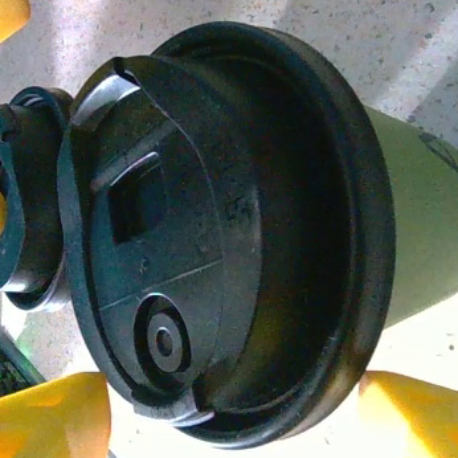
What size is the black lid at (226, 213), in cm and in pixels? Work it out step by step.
Physical span: about 8.1 cm
Edge pixels: (203, 26), (255, 444)
Span in pixels = sqrt((255 - 203)^2 + (444 - 26)^2) = 421 px
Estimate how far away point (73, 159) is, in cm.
11.9
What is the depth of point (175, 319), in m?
0.10
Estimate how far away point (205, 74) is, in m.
0.09
